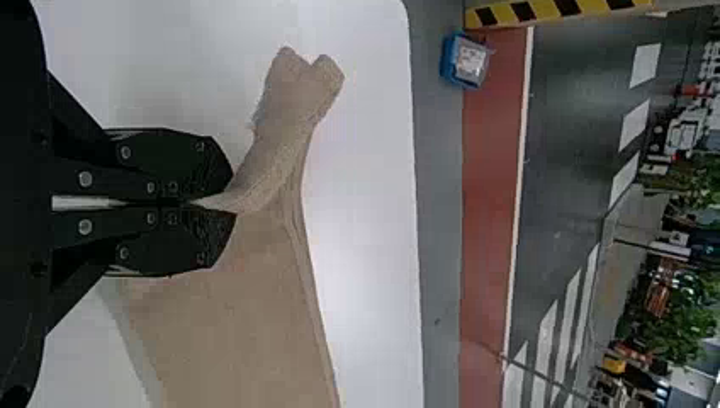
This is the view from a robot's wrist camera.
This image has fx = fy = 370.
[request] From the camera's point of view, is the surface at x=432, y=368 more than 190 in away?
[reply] no
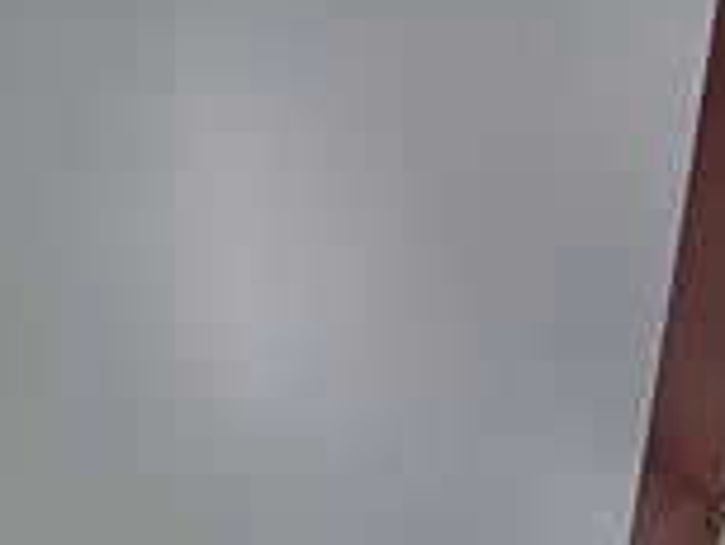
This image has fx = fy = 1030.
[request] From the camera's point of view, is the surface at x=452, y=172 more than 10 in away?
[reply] yes
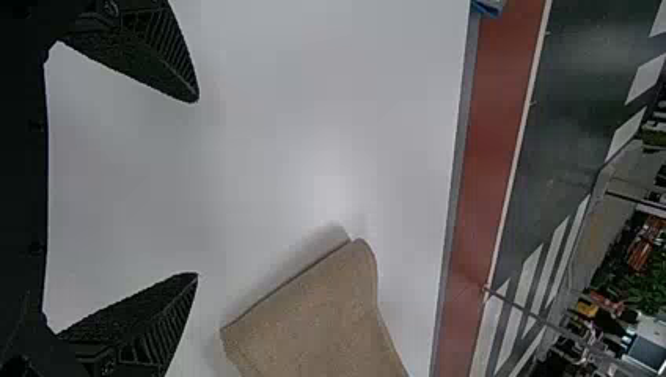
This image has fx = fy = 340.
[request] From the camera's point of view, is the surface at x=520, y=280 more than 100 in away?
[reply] yes
